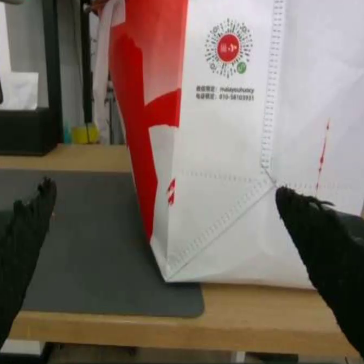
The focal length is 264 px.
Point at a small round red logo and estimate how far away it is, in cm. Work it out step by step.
Position in the image: (229, 47)
Edge pixels: (217, 48), (240, 48)
Apparent size = 240 - 217 = 23 px
Actual size ≈ 2.2 cm
Depth = focal length × actual size / apparent size = 264 × 2.2 / 23 = 25.3 cm
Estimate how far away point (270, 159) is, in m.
0.266
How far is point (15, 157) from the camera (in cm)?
72.8
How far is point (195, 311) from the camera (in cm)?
28.7
